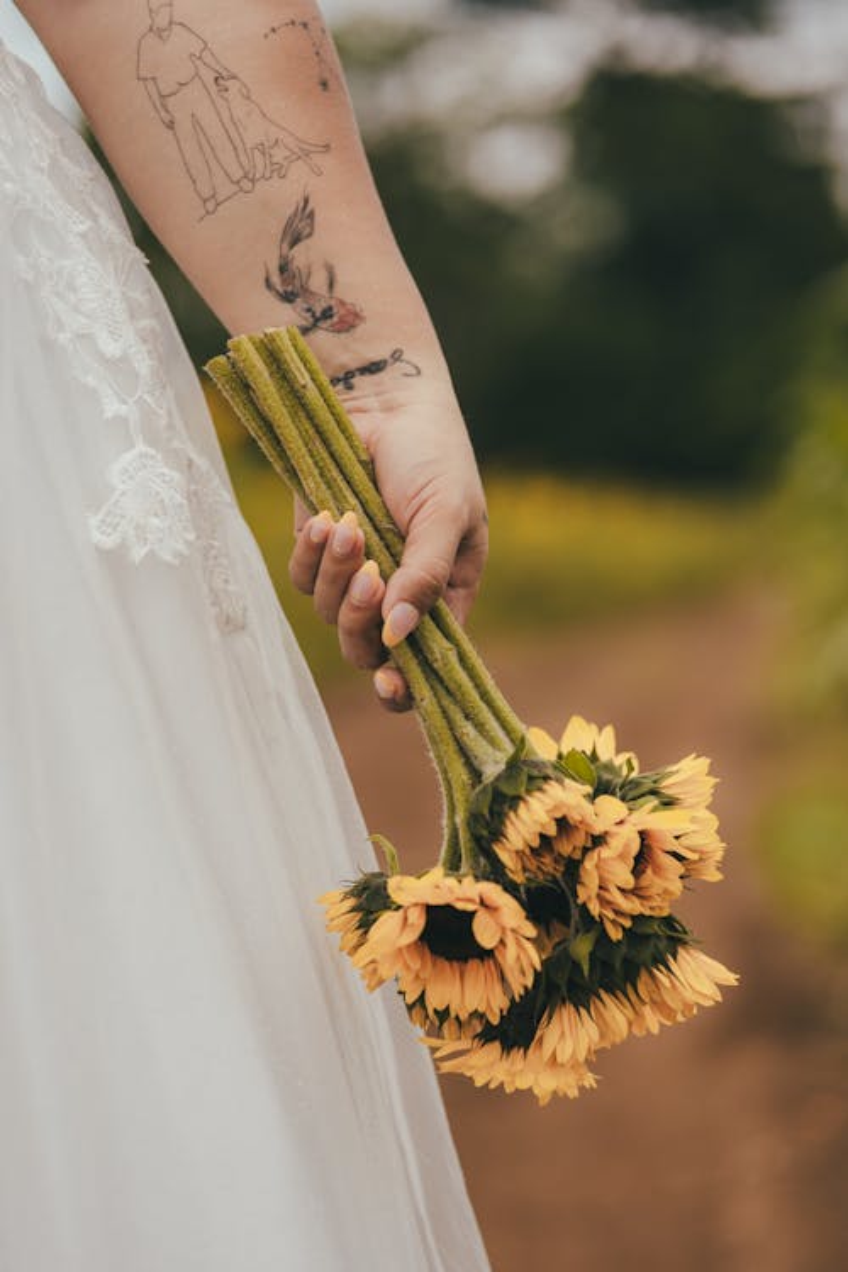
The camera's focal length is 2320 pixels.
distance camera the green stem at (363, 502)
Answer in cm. roughly 126.3 cm
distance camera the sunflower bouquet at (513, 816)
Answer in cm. roughly 115.3 cm
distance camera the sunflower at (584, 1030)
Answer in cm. roughly 117.0 cm
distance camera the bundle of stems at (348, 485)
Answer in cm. roughly 126.5 cm
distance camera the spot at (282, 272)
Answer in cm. roughly 130.7 cm
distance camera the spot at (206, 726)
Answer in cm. roughly 117.3 cm
